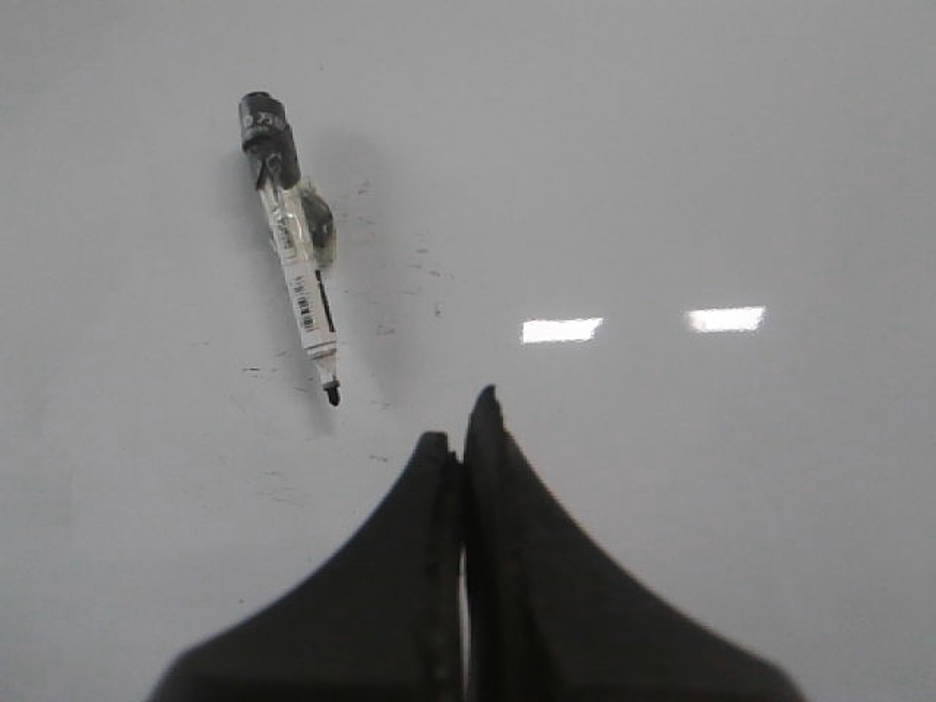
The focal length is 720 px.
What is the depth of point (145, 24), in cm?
33.5
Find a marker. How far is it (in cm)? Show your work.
Position in the image: (300, 218)
Opposite edges: (260, 93), (336, 344)
Span in pixels = √((336 - 260)² + (344 - 93)²) = 262 px
Physical span ≈ 10.7 cm
Distance from the camera = focal length × physical span / span in pixels = 720 × 10.7 / 262 = 29.4 cm
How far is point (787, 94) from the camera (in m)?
0.34
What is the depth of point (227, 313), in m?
0.33
